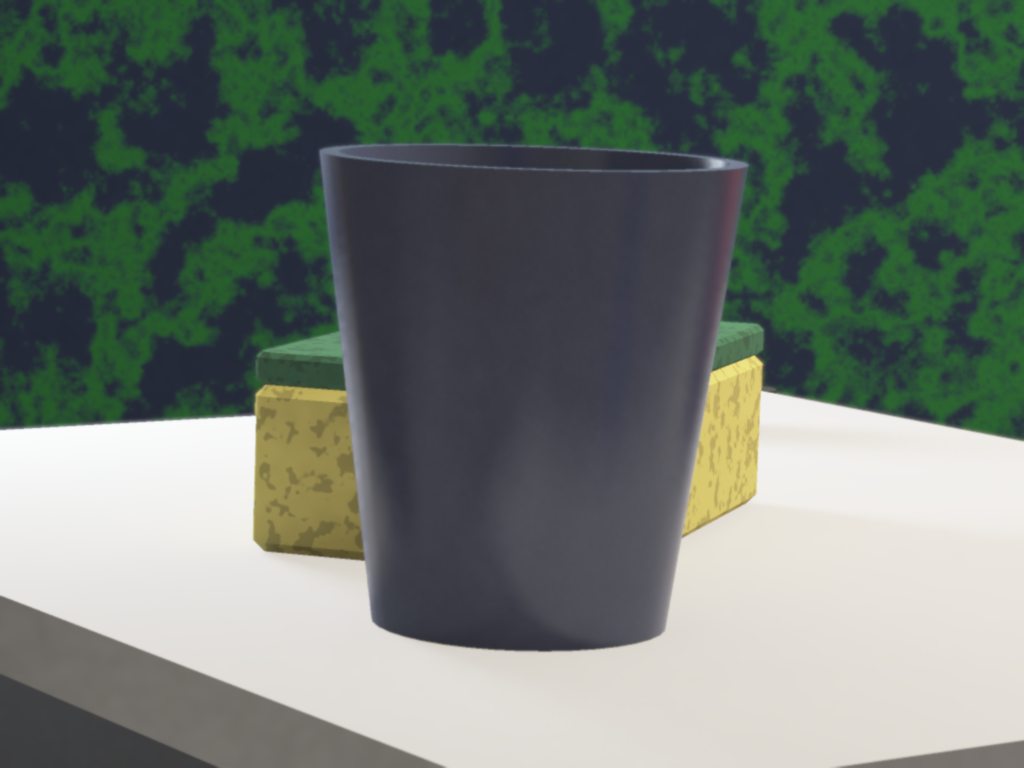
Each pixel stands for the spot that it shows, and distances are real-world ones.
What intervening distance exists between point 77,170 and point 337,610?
4064 millimetres

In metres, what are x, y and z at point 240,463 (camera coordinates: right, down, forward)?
(-0.058, 0.017, 0.708)

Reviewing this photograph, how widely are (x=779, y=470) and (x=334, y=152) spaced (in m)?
0.22

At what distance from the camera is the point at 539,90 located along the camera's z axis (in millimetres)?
4379

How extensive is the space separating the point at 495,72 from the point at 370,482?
12.746 feet

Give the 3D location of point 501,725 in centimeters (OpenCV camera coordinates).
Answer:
(-0.1, 4.9, 47.0)

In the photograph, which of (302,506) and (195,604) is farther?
(302,506)

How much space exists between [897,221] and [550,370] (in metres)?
3.80

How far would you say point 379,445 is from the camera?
1.723ft

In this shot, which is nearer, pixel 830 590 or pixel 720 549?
pixel 830 590

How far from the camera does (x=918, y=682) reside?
508mm

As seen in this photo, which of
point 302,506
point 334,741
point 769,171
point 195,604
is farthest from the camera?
point 769,171

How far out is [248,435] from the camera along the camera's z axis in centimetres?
75.0

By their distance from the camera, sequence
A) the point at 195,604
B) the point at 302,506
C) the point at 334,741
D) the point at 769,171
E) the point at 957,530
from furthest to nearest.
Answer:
the point at 769,171
the point at 957,530
the point at 302,506
the point at 195,604
the point at 334,741

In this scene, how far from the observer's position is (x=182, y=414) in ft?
14.96

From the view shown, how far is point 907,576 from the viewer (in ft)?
1.97

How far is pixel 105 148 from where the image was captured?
14.912 ft

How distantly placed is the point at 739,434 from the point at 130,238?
155.07 inches

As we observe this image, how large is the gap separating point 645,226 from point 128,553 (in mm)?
137

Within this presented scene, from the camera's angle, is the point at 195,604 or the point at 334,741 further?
the point at 195,604

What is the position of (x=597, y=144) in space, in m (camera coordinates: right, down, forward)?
(0.113, -0.316, 4.366)

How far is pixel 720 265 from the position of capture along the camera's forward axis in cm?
52.6

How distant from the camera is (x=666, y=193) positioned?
50.9 centimetres
